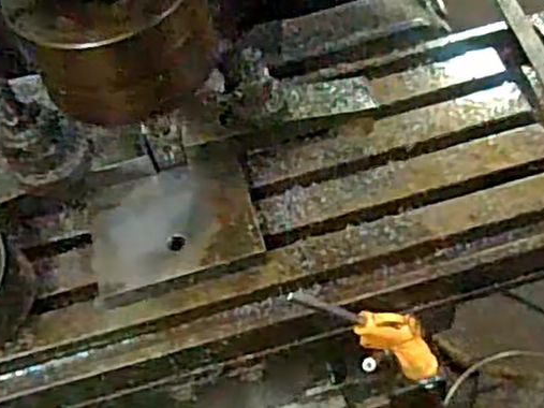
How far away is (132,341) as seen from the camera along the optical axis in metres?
0.534

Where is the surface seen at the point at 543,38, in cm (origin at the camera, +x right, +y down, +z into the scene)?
(25.0, -15.3, 64.1)

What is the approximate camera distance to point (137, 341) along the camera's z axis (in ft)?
1.754

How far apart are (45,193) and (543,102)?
1.422 feet

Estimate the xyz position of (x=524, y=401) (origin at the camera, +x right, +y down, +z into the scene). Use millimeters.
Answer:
(428, 334, 1182)

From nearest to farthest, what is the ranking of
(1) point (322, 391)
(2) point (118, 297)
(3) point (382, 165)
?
(2) point (118, 297)
(3) point (382, 165)
(1) point (322, 391)

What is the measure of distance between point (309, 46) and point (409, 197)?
185 millimetres

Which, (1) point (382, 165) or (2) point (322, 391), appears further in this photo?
(2) point (322, 391)

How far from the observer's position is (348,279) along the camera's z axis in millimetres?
548

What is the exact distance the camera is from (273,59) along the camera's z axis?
2.145 ft

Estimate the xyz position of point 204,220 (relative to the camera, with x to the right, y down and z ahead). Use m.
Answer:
(-0.053, 0.013, 0.557)

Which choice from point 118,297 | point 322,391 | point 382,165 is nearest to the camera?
point 118,297

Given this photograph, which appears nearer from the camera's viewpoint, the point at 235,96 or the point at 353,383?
the point at 235,96

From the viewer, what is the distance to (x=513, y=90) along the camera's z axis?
620 millimetres

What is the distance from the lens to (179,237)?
0.550 meters

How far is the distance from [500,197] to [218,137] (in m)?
0.234

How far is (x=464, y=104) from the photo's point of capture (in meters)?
0.613

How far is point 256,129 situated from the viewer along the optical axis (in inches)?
22.85

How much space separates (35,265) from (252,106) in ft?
0.701

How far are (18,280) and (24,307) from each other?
0.84 inches

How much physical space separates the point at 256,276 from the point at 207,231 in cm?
5.2

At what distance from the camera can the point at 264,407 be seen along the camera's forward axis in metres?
0.647

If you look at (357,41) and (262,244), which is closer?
(262,244)
